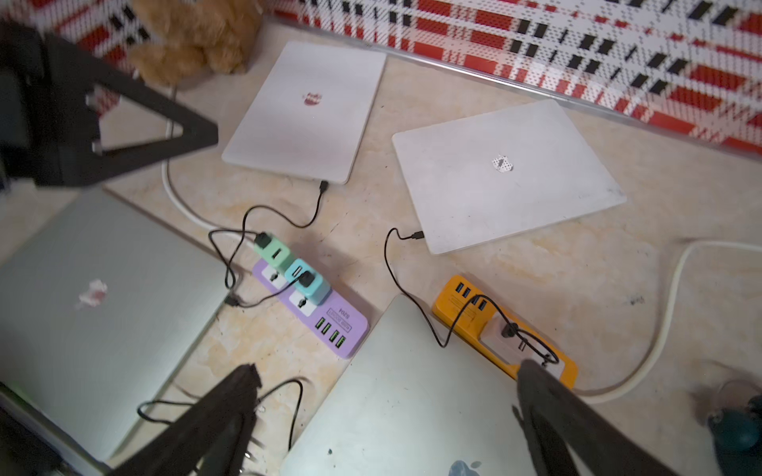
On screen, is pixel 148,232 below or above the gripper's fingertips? Above.
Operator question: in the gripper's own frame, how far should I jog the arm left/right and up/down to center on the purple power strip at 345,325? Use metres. Left: 0.045 m and down: 0.136 m.
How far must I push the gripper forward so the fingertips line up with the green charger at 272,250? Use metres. 0.193 m.
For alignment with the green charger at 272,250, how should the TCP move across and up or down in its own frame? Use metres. Left: 0.125 m and down: 0.059 m.
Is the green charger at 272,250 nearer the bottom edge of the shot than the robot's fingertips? No.
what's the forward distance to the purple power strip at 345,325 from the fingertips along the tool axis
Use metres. 0.167 m.
